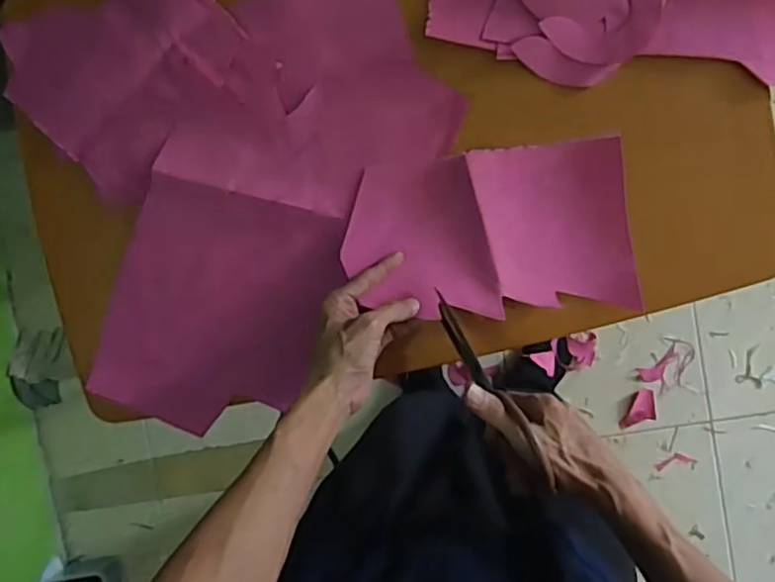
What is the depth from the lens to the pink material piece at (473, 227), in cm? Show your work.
Edges: (340, 251), (627, 223)
True size parallel to the image plane ≈ 28.0 cm
Size in the image = sqrt((627 - 340)^2 + (251 - 223)^2) = 288 px
Focal length ≈ 650 px
Distance = focal length * true size / size in the image = 650 * 28.0 / 288 = 63.2 cm
